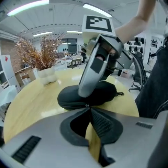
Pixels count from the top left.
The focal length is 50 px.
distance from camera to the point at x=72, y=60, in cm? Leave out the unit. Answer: 188.0
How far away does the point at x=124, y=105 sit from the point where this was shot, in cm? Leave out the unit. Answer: 12.5
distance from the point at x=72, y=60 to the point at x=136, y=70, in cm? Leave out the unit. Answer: 210.1
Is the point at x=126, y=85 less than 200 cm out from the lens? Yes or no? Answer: yes
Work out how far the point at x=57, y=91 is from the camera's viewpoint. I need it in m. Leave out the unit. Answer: 0.202
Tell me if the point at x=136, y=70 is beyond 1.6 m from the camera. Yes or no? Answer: no
